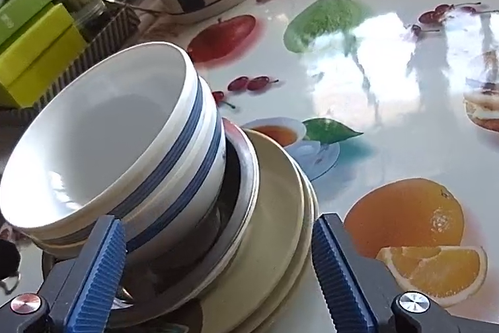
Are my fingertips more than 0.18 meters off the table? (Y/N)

N

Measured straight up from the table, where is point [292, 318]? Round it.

It's 0.00 meters up.

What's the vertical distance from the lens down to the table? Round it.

The camera is at 0.18 meters.

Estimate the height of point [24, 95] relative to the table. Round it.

Its height is 0.04 meters.

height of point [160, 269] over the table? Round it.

It's 0.06 meters up.

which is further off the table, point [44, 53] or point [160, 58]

It's point [160, 58].

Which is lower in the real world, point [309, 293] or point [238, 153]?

It's point [309, 293].

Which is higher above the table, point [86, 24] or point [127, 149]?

It's point [127, 149].

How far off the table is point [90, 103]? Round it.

It's 0.10 meters up.

